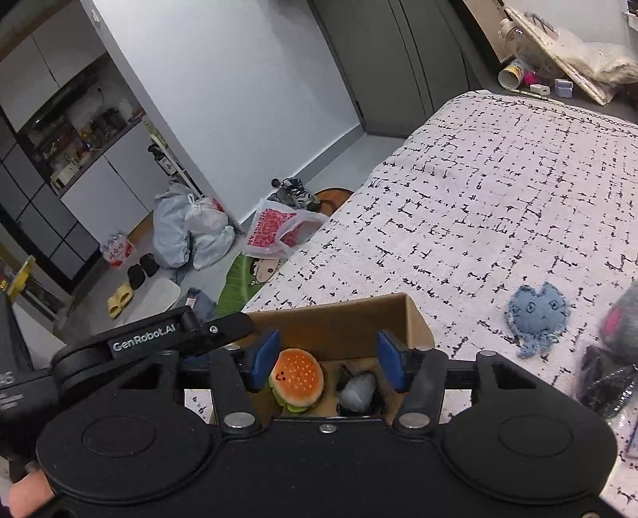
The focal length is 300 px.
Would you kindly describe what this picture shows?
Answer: A black gripper with blue-tipped fingers is over an open box holding a burger-shaped toy and a grey item, beside a white surface with a black pattern, with bags and shoes on the floor behind.
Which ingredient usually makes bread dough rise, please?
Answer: Yeast
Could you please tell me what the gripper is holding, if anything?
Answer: Nothing appears to be held
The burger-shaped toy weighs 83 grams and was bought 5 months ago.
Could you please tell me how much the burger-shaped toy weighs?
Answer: 83 grams
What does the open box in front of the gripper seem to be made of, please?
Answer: It seems to be made of brown cardboard.
whether the spot at (238, 267) is farther from the viewer than the burger plush seen at (297, 377)
(Y/N)
Answer: Y
Which one is closer to the lens, the spot at (420, 298) or the spot seen at (359, 389), in this image? Reply in plain English.
Answer: I'd say the spot seen at (359, 389).
How far off is the cardboard box seen at (359, 323) from whoever took this picture? (Unit: inches) Reply in plain English.
Answer: Roughly 9.2 inches.
